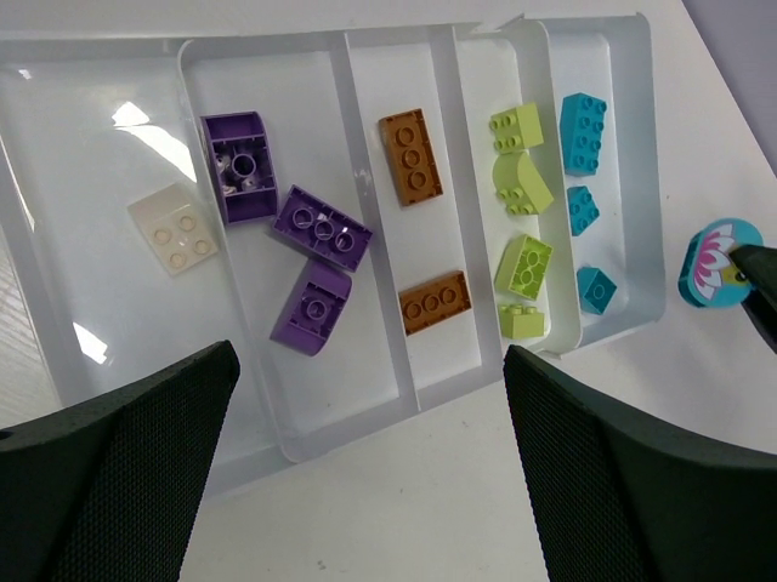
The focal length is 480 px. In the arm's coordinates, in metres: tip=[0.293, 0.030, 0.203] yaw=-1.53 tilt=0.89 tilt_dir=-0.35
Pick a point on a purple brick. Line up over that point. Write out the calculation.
Purple brick: at (306, 221)
Going straight down, the gripper lands at: (260, 298)
Offset right in the picture ≈ 0.028 m
Offset up in the picture ≈ 0.052 m
Picture right, in the arm's axes = (cos(yaw), sin(yaw)) = (cos(-1.53), sin(-1.53)) = (0.041, -0.999)
Picture up, in the arm's axes = (-sin(yaw), cos(yaw)) = (0.999, 0.041)
Move = offset right × picture right + offset up × picture up = 0.028 × (0.041, -0.999) + 0.052 × (0.999, 0.041) = (0.053, -0.026) m
Target = tip + move = (0.293, 0.030) + (0.053, -0.026) = (0.346, 0.004) m
Distance to move = √(0.053² + (-0.026)²) = 0.059 m
Lined up already (within 0.02 m)? 0.059 ≥ 0.02, so no
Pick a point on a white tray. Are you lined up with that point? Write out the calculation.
White tray: at (101, 114)
Going straight down, the gripper lands at: (260, 298)
Offset right in the picture ≈ -0.090 m
Offset up in the picture ≈ 0.110 m
Picture right, in the arm's axes = (cos(yaw), sin(yaw)) = (cos(-1.53), sin(-1.53)) = (0.041, -0.999)
Picture up, in the arm's axes = (-sin(yaw), cos(yaw)) = (0.999, 0.041)
Move = offset right × picture right + offset up × picture up = -0.090 × (0.041, -0.999) + 0.110 × (0.999, 0.041) = (0.106, 0.094) m
Target = tip + move = (0.293, 0.030) + (0.106, 0.094) = (0.399, 0.124) m
Distance to move = √(0.106² + 0.094²) = 0.142 m
Lined up (within 0.02 m)? 0.142 ≥ 0.02, so no
